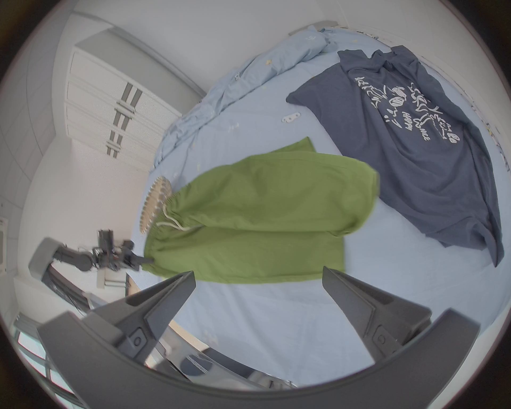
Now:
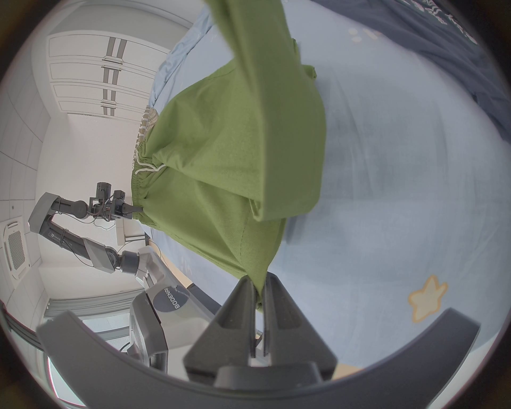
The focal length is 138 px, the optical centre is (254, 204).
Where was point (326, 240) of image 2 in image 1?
[325, 323]
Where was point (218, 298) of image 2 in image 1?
[247, 362]
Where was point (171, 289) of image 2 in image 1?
[193, 356]
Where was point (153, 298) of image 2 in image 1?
[178, 365]
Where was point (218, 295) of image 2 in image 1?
[247, 360]
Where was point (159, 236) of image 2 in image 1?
hidden
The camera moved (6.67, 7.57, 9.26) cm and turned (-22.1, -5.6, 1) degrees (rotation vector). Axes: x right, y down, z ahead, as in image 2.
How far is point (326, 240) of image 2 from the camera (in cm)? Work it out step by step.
Match in image 1: (325, 323)
Lens distortion: too large to triangulate
Depth by eye ≈ 9.4 cm
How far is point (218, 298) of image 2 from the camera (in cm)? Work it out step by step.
Match in image 1: (247, 362)
Lens distortion: too large to triangulate
Depth by eye ≈ 17.9 cm
